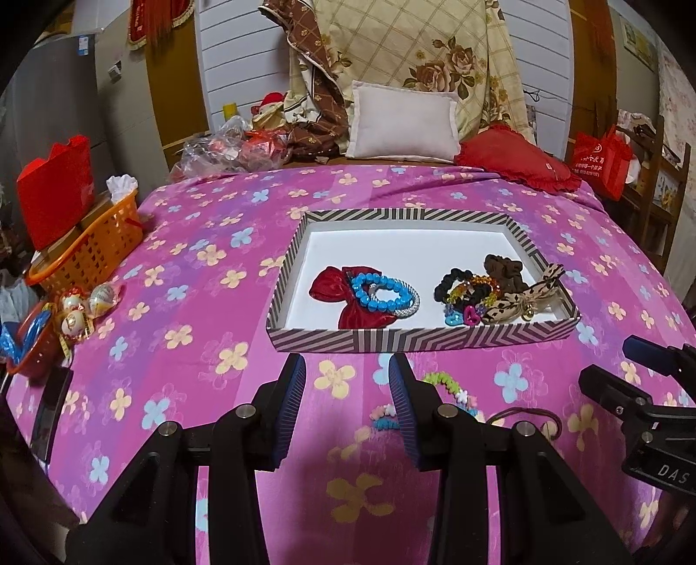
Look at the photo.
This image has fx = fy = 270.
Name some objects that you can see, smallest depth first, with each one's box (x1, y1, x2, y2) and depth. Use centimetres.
- colorful beaded bracelet: [421, 372, 478, 417]; 18.8 cm
- striped shallow box: [266, 208, 581, 353]; 22.1 cm
- leopard print hair bow: [482, 264, 565, 324]; 24.7 cm
- colorful beaded bracelet: [434, 268, 499, 326]; 26.0 cm
- brown scrunchie: [484, 254, 529, 295]; 27.9 cm
- colorful beaded bracelet: [351, 273, 420, 318]; 28.3 cm
- red velvet bow: [309, 266, 397, 329]; 29.2 cm
- red pillow: [455, 123, 582, 193]; 62.4 cm
- white pillow: [346, 81, 460, 163]; 78.3 cm

